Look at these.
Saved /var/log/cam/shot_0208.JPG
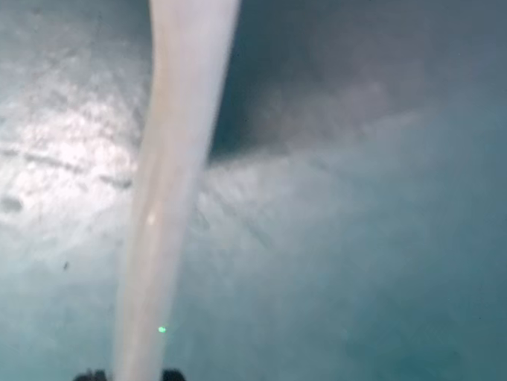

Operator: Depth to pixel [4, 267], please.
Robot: 14.0 centimetres
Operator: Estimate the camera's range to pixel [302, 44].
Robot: 11.5 centimetres
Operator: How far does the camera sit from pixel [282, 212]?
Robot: 13.7 centimetres
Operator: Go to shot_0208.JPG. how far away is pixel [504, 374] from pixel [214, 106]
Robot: 11.1 centimetres
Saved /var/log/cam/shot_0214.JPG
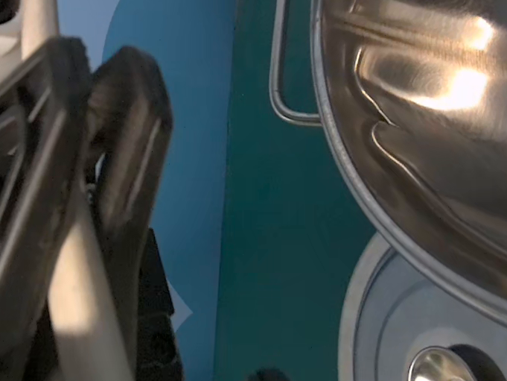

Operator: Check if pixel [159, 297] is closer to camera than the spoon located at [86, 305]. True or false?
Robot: false
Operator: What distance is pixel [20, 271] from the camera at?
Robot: 8.4 centimetres
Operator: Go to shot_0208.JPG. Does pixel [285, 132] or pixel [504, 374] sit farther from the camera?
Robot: pixel [504, 374]
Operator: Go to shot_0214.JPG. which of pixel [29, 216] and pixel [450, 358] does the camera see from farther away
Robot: pixel [450, 358]
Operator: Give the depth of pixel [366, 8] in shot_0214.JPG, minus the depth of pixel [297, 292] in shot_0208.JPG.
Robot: 13.8 centimetres
